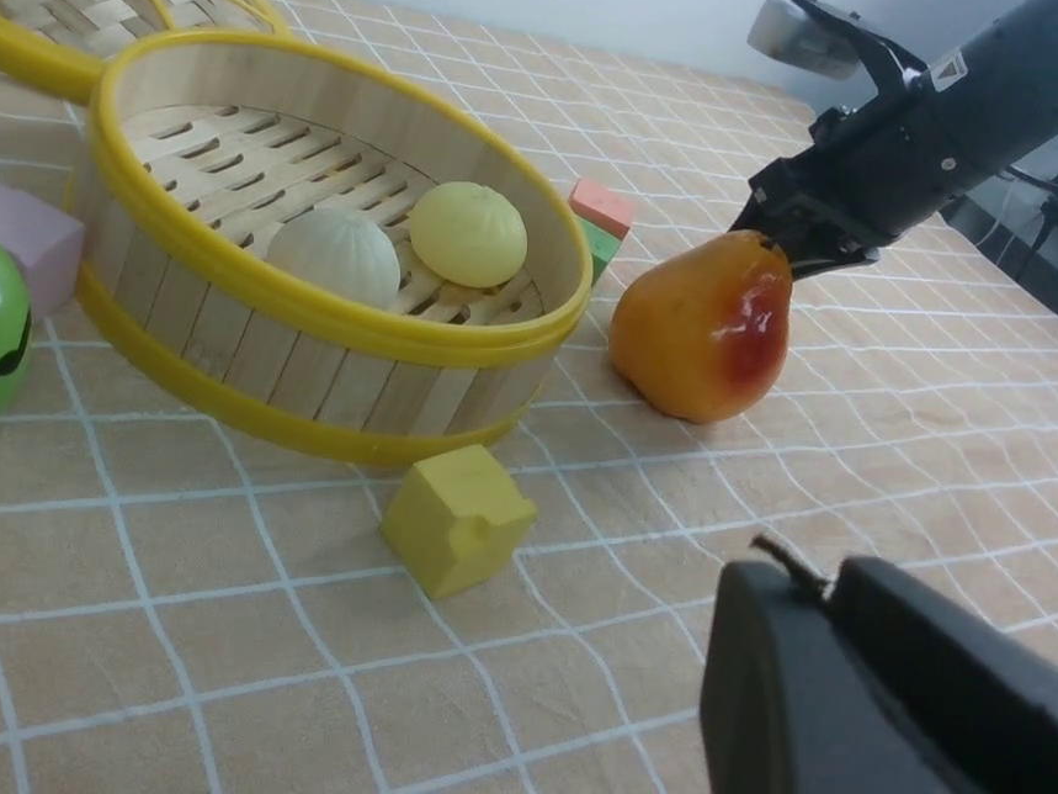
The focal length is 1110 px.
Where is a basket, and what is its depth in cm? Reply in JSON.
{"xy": [254, 130], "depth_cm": 54.5}
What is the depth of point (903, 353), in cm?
72.2
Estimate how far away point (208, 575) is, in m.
0.349
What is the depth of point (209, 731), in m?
0.306
